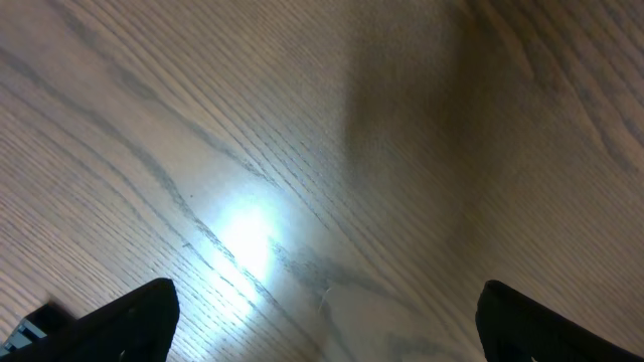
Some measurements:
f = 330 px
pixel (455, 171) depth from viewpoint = 24 cm
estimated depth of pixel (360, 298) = 26 cm
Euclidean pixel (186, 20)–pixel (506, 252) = 30 cm
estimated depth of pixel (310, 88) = 24 cm
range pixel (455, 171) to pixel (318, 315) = 16 cm
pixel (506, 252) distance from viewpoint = 25 cm
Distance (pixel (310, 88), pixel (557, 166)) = 19 cm
